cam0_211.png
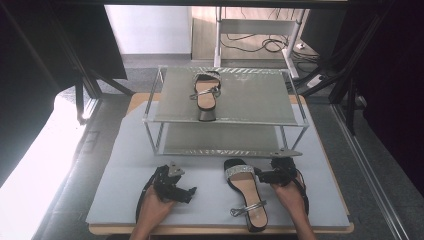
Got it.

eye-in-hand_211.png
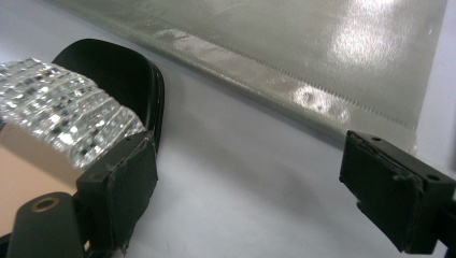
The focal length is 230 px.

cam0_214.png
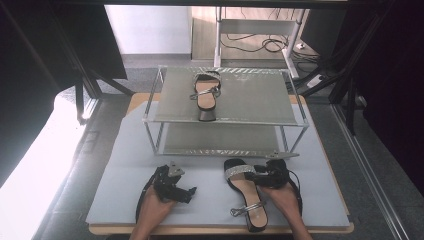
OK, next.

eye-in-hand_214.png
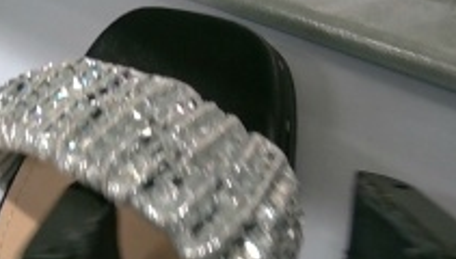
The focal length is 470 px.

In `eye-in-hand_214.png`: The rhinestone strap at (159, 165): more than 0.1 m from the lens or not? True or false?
False

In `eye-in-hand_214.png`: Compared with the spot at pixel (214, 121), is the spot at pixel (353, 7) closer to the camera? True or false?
False

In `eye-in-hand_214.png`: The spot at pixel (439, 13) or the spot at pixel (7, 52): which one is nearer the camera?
The spot at pixel (439, 13)

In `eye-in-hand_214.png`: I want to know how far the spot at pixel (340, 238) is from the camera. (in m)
0.120 m

